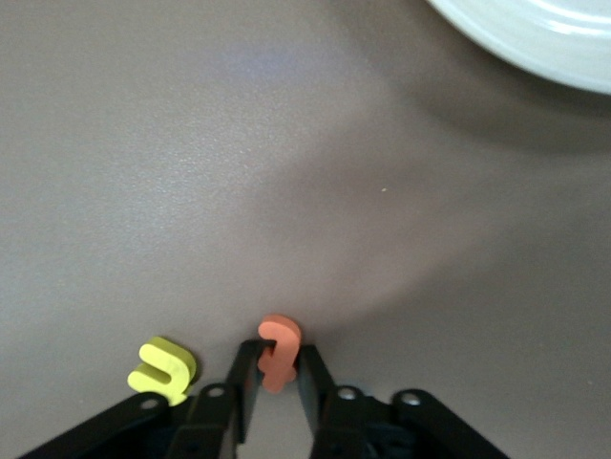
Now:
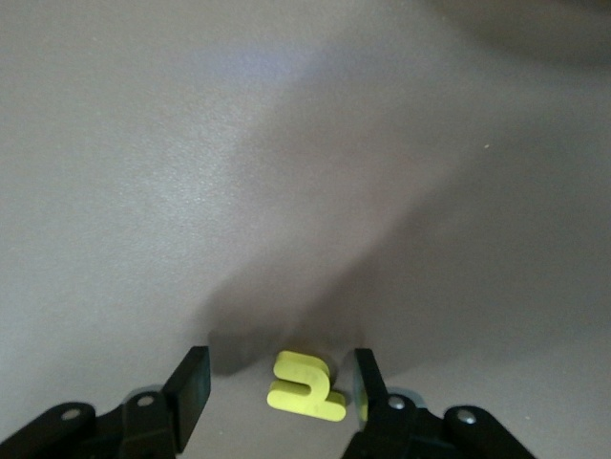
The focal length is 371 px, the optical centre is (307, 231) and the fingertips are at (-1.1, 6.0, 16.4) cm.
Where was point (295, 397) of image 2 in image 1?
[156, 382]
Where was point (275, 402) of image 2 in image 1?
[136, 383]
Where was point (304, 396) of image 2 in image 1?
[164, 383]
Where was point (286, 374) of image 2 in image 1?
[151, 359]
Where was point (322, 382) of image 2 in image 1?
[182, 373]
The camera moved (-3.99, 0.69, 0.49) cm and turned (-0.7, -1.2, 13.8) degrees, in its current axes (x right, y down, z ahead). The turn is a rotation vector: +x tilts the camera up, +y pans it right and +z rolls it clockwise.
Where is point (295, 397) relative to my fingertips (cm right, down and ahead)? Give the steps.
Match in image 1: (156, 382)
Lens distortion: small
With the camera's turn undone = (156, 382) rotated by (0.7, 1.2, -13.8) degrees = (205, 406)
Disparity in x = 205 - 295 = -90 px
Pixels from centre = 205 - 307 = -102 px
Depth = (focal length * move right - pixels from centre * move ahead) / disparity = (371 * (-3.99) - (-102) * 0.49) / (-90) = (-1480.29 - (-49.98)) / (-90) = -1430.31 / (-90) = 15.9 cm
Right of the camera = (x - centre x) * depth / focal length = (295 - 307) * 15.9 / 371 = -0.5 cm
Down from the camera = (y - centre y) * depth / focal length = (397 - 231) * 15.9 / 371 = 7.1 cm
Offset = (right, down, depth) - fingertips = (-0.5, 7.1, 15.9) - (-1.1, 6.0, 16.4) = (0.6, 1.1, -0.5) cm
Between the fingers? maybe
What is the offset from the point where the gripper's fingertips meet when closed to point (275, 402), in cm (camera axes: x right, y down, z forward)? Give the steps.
Match in image 1: (136, 383)
Lens distortion: small
With the camera's turn undone = (136, 383) rotated by (0.7, 1.2, -13.8) degrees = (186, 411)
Disparity in x = 186 - 275 = -89 px
Pixels from centre = 186 - 307 = -121 px
Depth = (focal length * move right - pixels from centre * move ahead) / disparity = (371 * (-3.99) - (-121) * 0.49) / (-89) = (-1480.29 - (-59.29)) / (-89) = -1421 / (-89) = 16.0 cm
Right of the camera = (x - centre x) * depth / focal length = (275 - 307) * 16.0 / 371 = -1.4 cm
Down from the camera = (y - centre y) * depth / focal length = (402 - 231) * 16.0 / 371 = 7.4 cm
Offset = (right, down, depth) - fingertips = (-1.4, 7.4, 16.0) - (-1.1, 6.0, 16.4) = (-0.3, 1.4, -0.4) cm
Between the fingers? maybe
